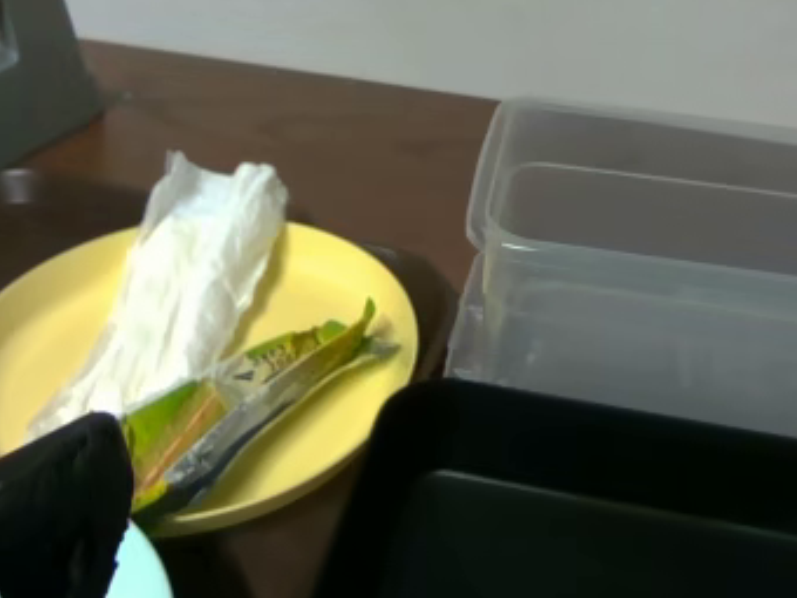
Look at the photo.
1. Which way must you shift to be aligned with the light blue bowl located at <134, 587>: left or right? Tell me briefly.
Looks like left.
2. Which way must you shift to be aligned with the yellow plate located at <24, 341>: left or right? Tell me briefly.
Looks like left.
3. How much reach is still needed along the approach axis to get level with the yellow plate located at <24, 341>? A rough figure will do. Tell me briefly.
The yellow plate located at <24, 341>: 0.20 meters.
4. In the image, to point at the light blue bowl located at <134, 587>, up or down for the end effector? Answer in a sentence.
Head down to aim at the light blue bowl located at <134, 587>.
5. For this image, determine the depth of the light blue bowl located at <134, 587>. A rough figure will do. Tell me briefly.
Approximately 0.20 meters.
